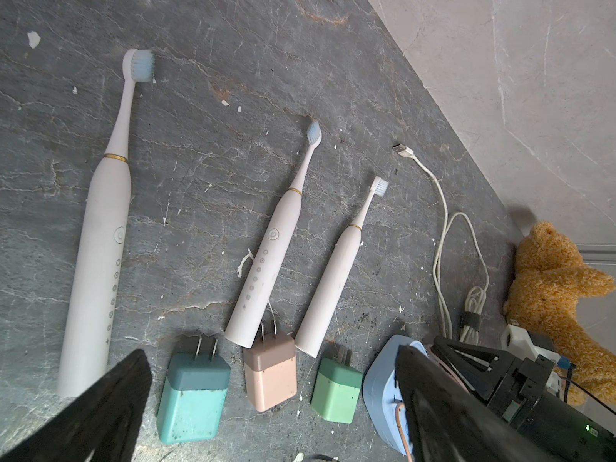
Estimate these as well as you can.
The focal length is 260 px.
Suppose someone exchanges the positions of the green charger located at (335, 393) and the teal charger located at (197, 380); where would the green charger located at (335, 393) sit relative to the teal charger located at (197, 380) in the photo, right or left?
Answer: left
If you covered the right half of this photo with your hand, would most of the teal charger located at (197, 380) still be visible?
Answer: yes
